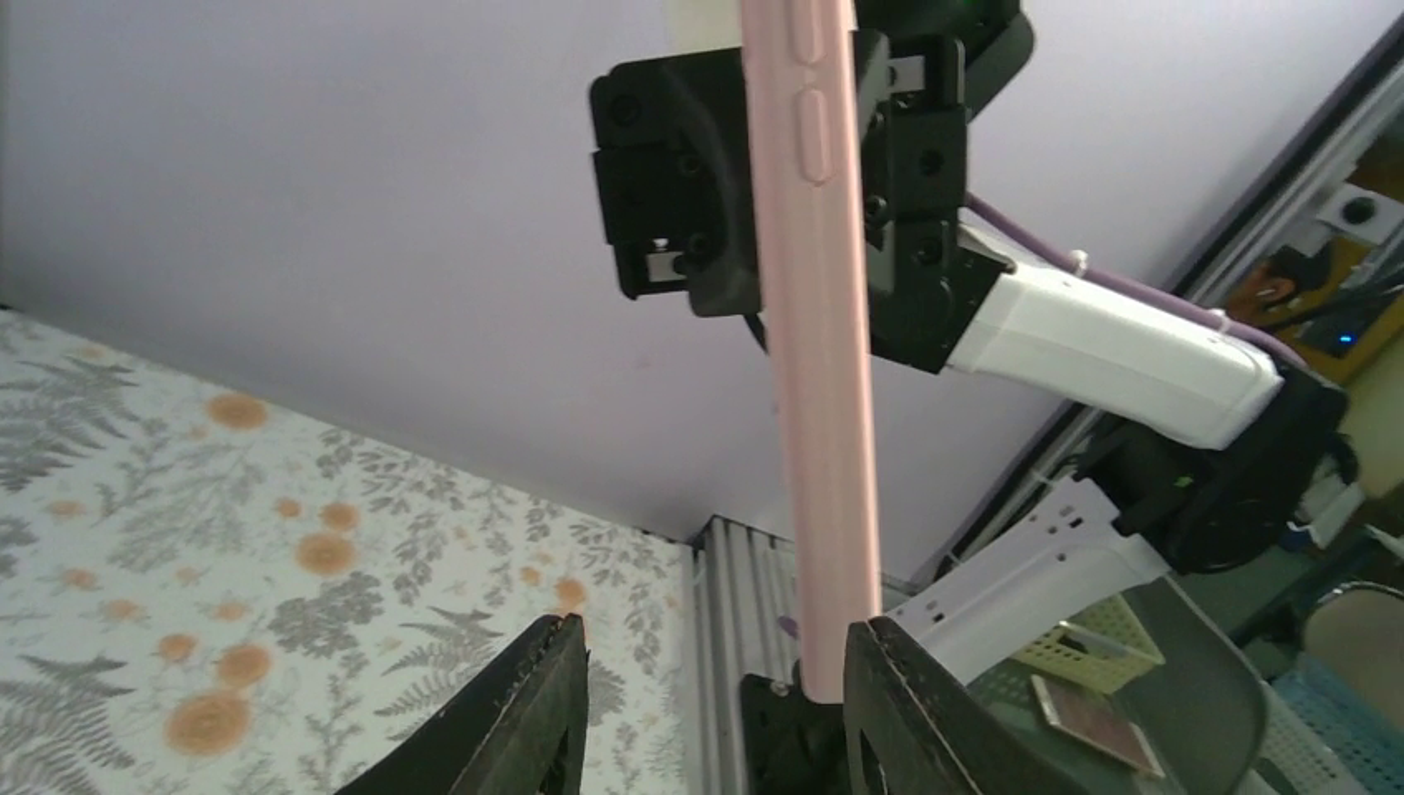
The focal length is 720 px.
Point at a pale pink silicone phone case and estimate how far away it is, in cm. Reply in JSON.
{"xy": [797, 45], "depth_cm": 9.0}
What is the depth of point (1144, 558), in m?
0.40
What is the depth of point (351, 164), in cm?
60.3
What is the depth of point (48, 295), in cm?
64.0
